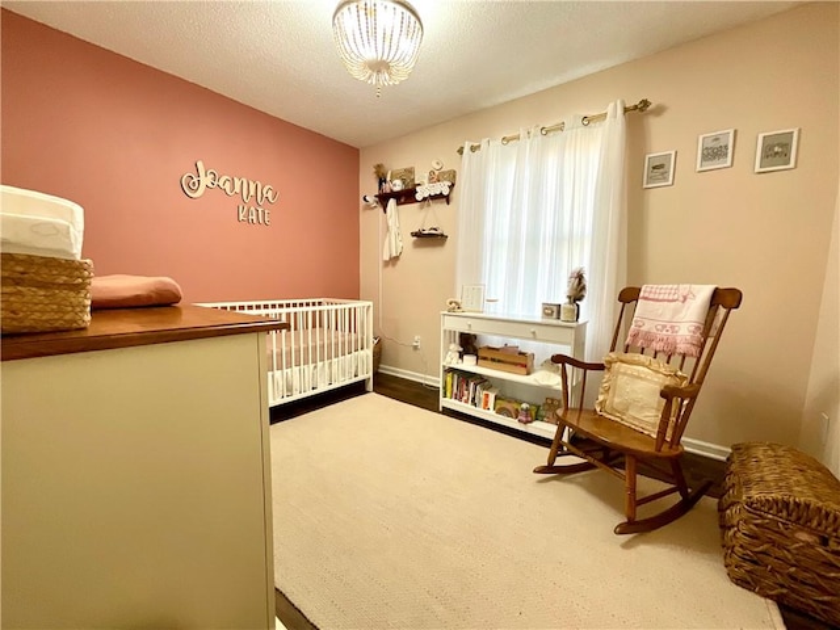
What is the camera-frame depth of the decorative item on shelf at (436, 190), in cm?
310.9
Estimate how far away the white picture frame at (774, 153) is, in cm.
181.4
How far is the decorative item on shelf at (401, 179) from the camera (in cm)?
335.7
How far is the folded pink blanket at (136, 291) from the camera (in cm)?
107.7
